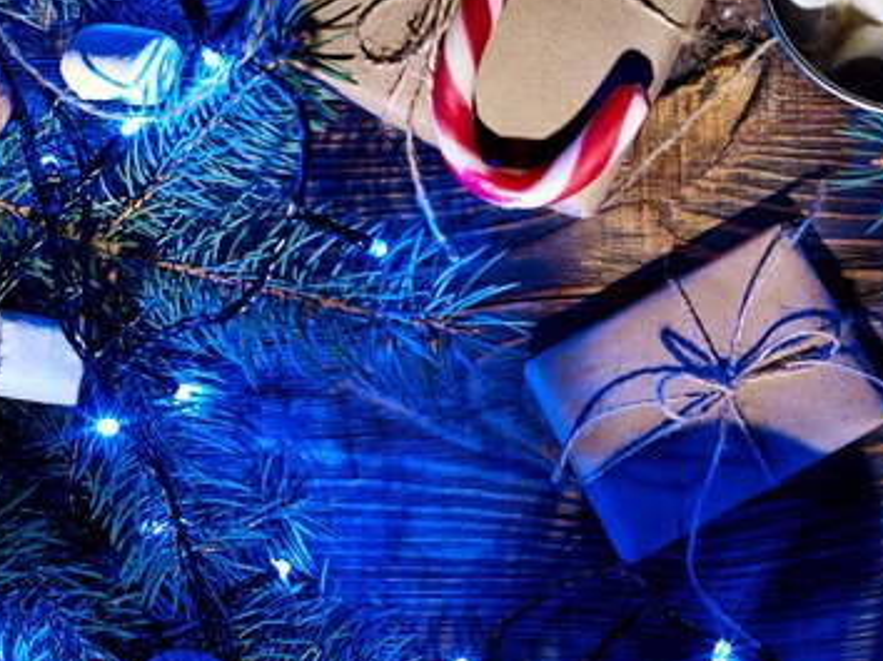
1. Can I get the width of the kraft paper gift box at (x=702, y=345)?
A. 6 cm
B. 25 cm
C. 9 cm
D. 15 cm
C
